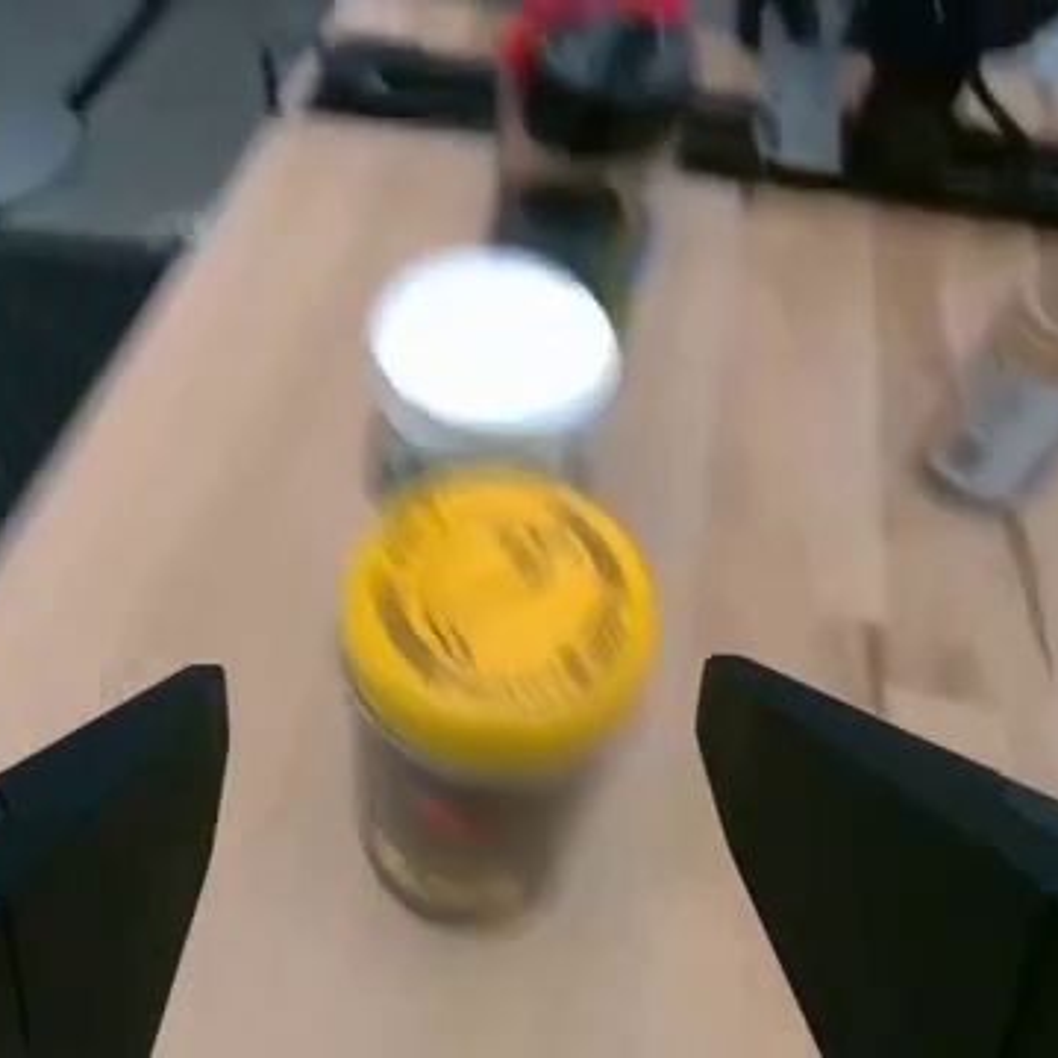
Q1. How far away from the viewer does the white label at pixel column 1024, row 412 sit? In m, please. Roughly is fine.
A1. 0.42

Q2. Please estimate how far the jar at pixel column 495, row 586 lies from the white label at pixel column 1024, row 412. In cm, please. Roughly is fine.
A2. 38

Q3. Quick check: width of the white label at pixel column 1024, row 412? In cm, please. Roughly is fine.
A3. 4

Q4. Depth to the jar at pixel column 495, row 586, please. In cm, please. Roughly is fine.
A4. 15

